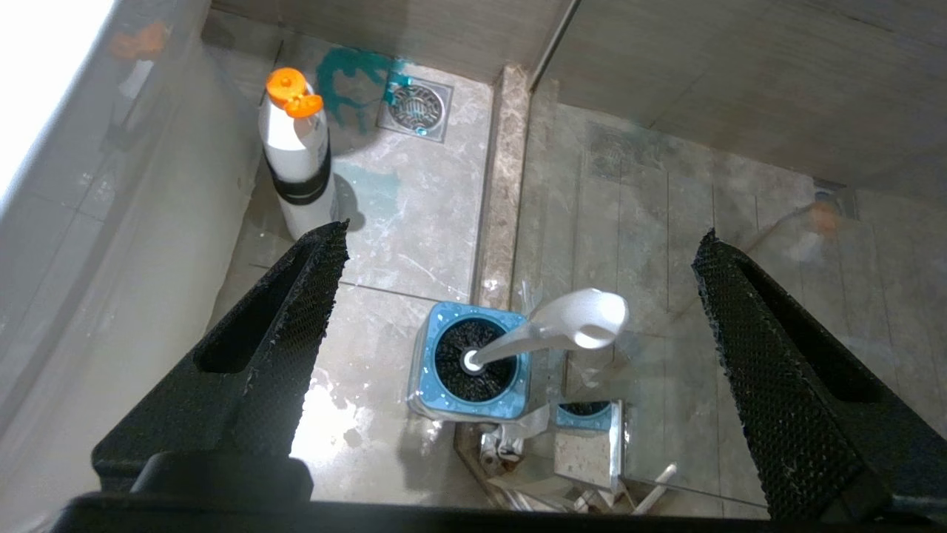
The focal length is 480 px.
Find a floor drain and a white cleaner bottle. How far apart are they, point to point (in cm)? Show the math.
Floor drain: pixel (412, 115), depth ≈ 71.1 cm
White cleaner bottle: pixel (294, 126), depth ≈ 39.9 cm
Gap across the image ≈ 12.4 cm
Depth gap = 71.1 - 39.9 = 31.2 cm
Total distance = √(gap across the image² + depth gap²) = √(12.4² + 31.2²) = 33.6 cm
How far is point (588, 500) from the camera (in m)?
0.329
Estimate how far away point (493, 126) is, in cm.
71.5
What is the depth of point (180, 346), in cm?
50.0
